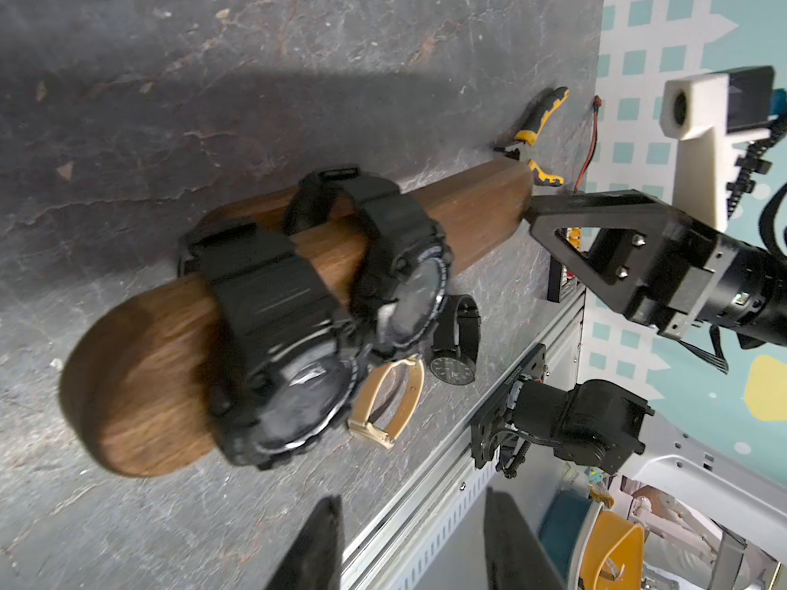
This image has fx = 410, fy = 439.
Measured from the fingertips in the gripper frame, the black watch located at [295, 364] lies 3.2 cm left, 2.1 cm up and 2.8 cm forward.
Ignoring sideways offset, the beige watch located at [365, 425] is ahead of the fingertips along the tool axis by 14.4 cm.
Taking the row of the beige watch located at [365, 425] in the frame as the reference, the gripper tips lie below it.
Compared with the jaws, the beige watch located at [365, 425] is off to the left.
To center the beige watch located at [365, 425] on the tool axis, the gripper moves 3.2 cm left and 11.2 cm down.
